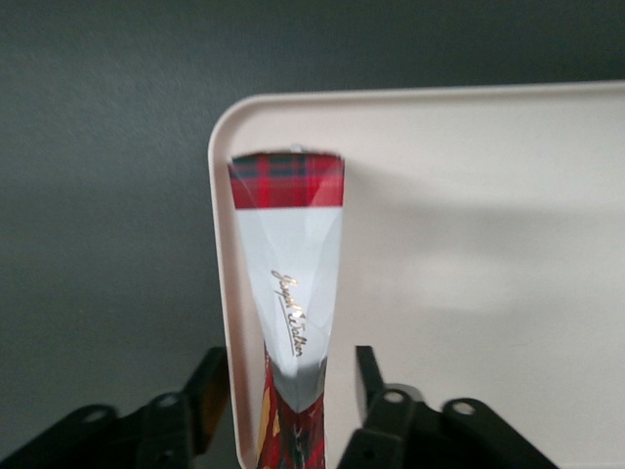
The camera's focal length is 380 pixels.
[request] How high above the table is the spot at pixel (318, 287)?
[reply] It's 10.2 centimeters up.
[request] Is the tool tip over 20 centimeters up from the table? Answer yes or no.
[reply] no
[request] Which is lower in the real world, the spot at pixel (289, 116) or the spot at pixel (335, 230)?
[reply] It's the spot at pixel (289, 116).
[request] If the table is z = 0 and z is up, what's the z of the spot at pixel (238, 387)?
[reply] Its height is 0.0 centimeters.
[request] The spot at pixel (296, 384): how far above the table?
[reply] Its height is 10.4 centimeters.
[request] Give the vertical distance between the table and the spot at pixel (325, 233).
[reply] Its height is 10.1 centimeters.
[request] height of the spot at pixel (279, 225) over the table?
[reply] Its height is 10.1 centimeters.
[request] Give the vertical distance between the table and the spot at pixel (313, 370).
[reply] It's 10.3 centimeters up.
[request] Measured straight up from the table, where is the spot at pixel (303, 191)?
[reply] Its height is 10.0 centimeters.
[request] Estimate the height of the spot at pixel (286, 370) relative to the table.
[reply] Its height is 10.4 centimeters.
